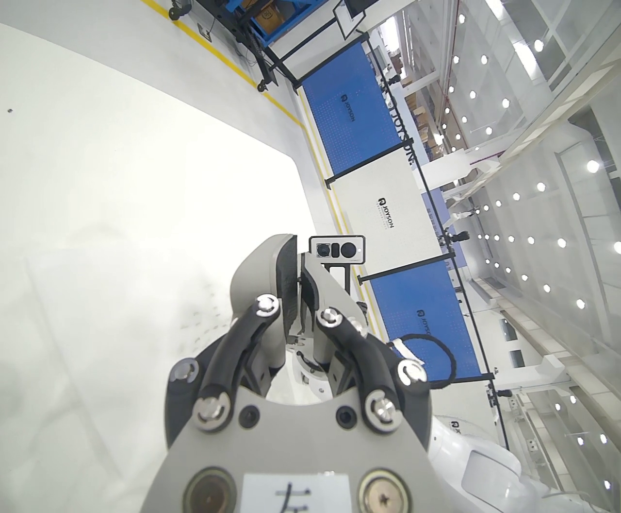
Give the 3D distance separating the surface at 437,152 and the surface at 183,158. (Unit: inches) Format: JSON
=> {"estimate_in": 310.0}
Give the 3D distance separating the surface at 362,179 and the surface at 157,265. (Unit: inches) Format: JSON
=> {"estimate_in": 115.6}
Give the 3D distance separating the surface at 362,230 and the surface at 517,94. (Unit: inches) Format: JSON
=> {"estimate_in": 190.6}
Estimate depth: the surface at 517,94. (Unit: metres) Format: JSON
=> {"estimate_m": 4.256}
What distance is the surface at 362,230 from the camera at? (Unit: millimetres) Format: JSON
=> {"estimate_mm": 2943}
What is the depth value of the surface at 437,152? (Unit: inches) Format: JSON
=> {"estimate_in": 254.3}
